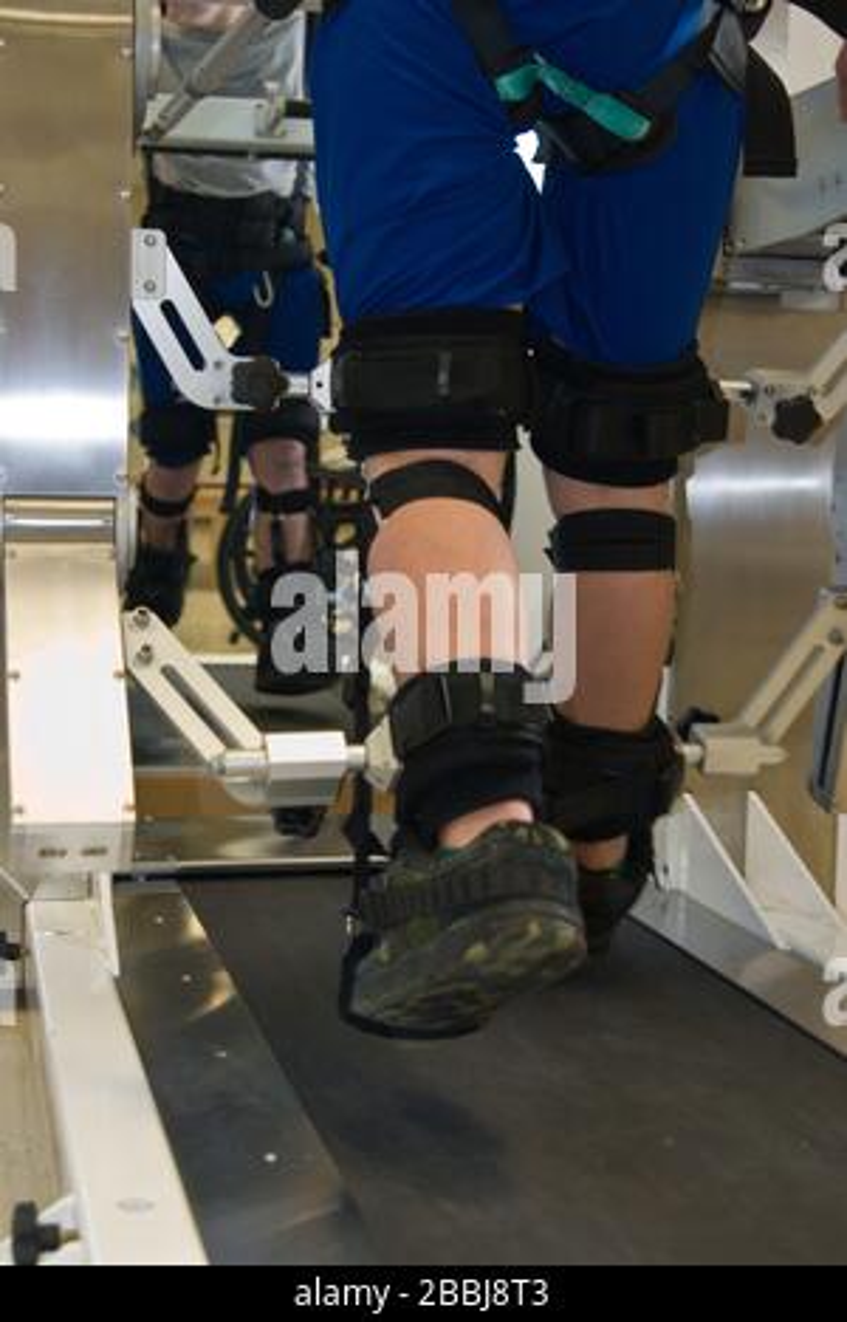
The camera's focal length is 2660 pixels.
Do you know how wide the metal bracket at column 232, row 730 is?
0.2 feet.
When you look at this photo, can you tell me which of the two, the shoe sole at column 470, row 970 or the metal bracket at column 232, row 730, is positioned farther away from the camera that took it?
The metal bracket.
